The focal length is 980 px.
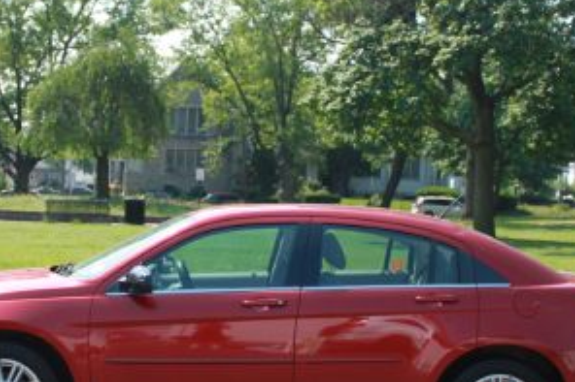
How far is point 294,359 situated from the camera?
581cm

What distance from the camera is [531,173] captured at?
73.9m

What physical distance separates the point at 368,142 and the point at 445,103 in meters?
3.11

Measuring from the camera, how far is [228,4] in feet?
207

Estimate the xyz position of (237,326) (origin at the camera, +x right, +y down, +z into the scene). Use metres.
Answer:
(-0.30, 0.81, 5.80)

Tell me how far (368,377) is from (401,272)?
0.70m

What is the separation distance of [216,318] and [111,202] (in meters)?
36.2

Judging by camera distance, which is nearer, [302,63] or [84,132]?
[84,132]

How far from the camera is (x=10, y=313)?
5791 mm

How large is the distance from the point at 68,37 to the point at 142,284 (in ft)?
208

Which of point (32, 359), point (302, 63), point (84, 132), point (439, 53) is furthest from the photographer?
point (302, 63)

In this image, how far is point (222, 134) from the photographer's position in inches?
3098

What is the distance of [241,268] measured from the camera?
241 inches

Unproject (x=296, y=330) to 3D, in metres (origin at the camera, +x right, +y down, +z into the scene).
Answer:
(0.05, 0.83, 5.82)

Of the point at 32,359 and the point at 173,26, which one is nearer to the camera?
the point at 32,359

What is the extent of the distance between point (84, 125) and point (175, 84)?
17.8 metres

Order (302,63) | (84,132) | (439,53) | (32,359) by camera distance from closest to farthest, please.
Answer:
(32,359) → (439,53) → (84,132) → (302,63)

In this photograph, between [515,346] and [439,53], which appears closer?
[515,346]

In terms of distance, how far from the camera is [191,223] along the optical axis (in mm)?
6113

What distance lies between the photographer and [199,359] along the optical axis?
5.77m

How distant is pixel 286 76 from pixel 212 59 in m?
5.03

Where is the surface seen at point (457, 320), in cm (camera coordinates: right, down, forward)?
(102, 79, 596)

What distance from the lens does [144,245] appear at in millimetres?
6113
